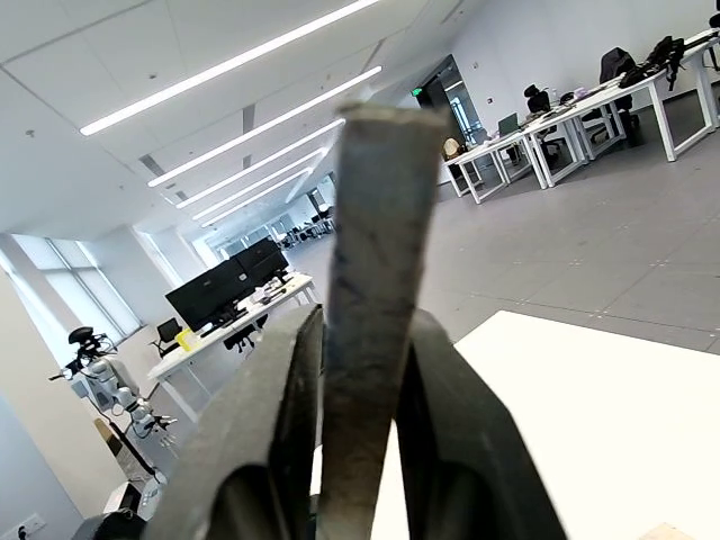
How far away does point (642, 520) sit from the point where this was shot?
317 millimeters

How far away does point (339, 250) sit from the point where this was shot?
62 millimeters

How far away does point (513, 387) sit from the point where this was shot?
547 millimeters

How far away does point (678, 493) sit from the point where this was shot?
319 millimeters

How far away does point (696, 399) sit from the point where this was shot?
384 millimeters

